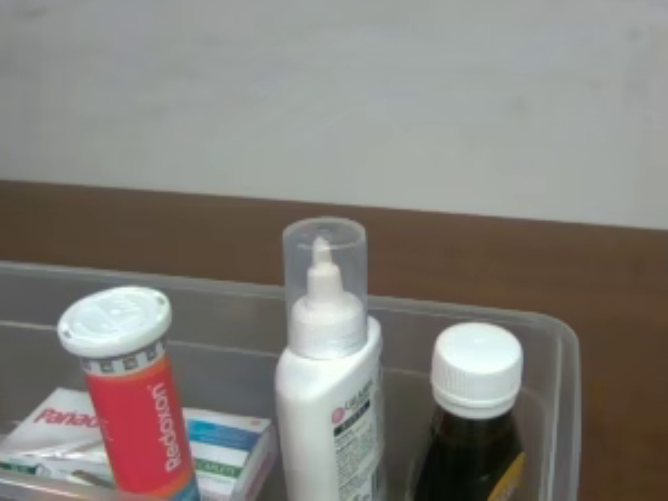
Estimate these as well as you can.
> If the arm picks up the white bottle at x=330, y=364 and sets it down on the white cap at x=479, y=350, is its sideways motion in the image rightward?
Yes
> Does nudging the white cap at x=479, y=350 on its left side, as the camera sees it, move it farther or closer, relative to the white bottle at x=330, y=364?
Farther
